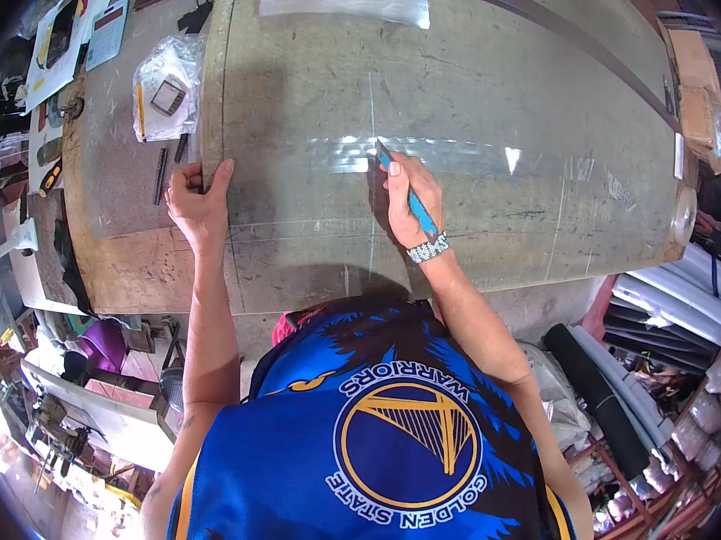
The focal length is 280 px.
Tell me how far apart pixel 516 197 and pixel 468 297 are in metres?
0.23

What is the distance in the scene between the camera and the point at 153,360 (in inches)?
57.43

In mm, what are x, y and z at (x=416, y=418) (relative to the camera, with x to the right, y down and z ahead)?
(40, 107, 177)

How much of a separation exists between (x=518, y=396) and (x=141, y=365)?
85.95 inches

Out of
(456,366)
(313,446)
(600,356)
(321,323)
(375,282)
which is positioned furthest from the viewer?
(600,356)

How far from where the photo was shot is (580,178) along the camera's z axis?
430mm

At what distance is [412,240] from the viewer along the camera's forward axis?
34.1cm

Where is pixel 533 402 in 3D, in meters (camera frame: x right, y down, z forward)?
(0.215, 0.168, 0.268)

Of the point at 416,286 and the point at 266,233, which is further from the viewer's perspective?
the point at 416,286

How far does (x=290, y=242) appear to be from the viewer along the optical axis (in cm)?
39.7

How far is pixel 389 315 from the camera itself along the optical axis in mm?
330

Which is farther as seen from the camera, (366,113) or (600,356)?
(600,356)

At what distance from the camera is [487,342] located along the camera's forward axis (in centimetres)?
32.5

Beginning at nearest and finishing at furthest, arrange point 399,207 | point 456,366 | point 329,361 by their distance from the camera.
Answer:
point 456,366 → point 329,361 → point 399,207

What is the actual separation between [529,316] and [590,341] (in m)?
0.82

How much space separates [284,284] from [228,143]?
0.23 m

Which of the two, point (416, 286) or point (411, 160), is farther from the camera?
point (416, 286)

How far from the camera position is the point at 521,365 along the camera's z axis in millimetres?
304

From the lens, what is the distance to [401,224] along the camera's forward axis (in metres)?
0.33

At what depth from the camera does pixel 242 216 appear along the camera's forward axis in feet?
1.21

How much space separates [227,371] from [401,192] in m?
0.32

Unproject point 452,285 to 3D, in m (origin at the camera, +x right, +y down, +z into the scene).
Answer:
(0.116, 0.020, 0.337)

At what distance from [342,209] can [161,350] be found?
1.85 meters
